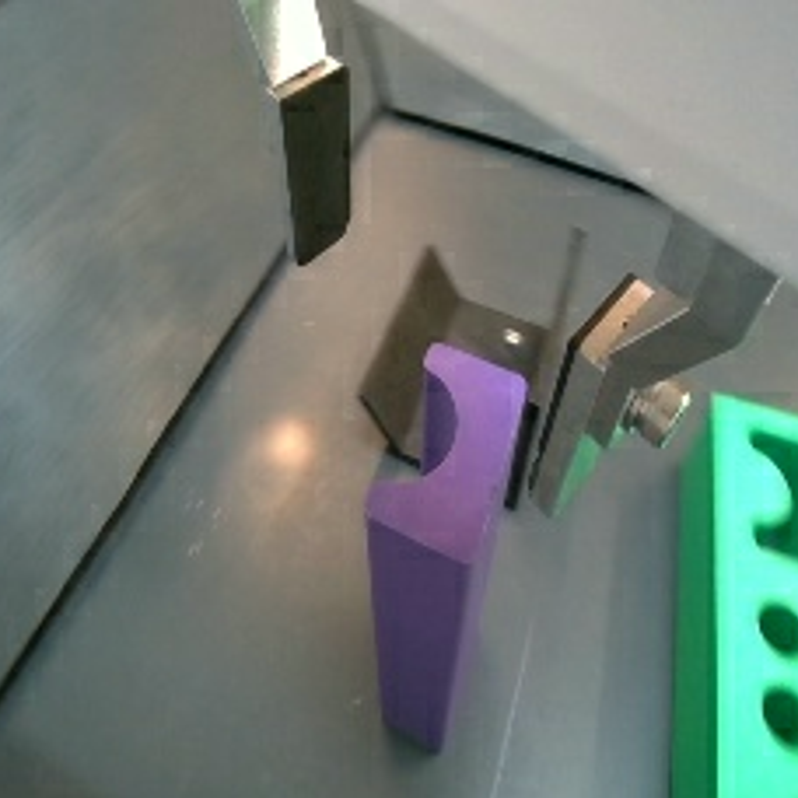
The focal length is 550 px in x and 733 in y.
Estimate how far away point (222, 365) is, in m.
0.40
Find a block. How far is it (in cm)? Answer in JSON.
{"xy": [432, 540], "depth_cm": 15.9}
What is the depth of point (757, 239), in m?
0.06
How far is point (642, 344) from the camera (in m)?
0.10
